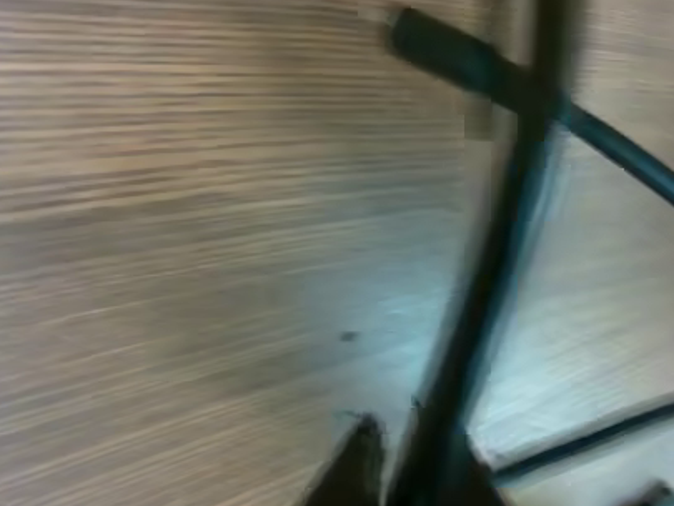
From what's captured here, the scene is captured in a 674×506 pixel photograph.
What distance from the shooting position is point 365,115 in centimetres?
19.8

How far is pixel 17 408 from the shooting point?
0.571 feet

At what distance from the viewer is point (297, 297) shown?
0.21 metres

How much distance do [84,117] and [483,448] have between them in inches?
10.34

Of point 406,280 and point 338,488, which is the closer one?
point 338,488

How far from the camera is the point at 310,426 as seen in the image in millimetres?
234

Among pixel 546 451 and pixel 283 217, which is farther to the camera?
pixel 546 451

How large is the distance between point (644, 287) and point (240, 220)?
0.29 metres

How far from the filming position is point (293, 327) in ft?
0.70

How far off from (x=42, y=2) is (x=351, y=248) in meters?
0.12

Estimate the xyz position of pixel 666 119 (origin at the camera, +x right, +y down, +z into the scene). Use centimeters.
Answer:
(19.4, -7.9, 29.4)

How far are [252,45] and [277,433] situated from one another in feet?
0.49

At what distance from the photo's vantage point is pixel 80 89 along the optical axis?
15.4 cm

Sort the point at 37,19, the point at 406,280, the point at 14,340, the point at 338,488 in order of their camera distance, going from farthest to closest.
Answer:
the point at 406,280
the point at 14,340
the point at 37,19
the point at 338,488

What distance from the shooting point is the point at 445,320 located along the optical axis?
0.25m

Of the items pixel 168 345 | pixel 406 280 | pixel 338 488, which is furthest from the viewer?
pixel 406 280

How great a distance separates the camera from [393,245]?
0.22 metres

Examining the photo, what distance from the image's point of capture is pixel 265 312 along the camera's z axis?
0.20 metres

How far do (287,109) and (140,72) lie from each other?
45 millimetres

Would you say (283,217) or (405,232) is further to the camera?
(405,232)

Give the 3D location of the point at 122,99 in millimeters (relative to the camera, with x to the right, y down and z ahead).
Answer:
(-59, -43, 160)

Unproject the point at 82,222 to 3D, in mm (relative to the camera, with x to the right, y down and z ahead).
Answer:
(-72, -9, 166)

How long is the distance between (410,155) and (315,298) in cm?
6.8
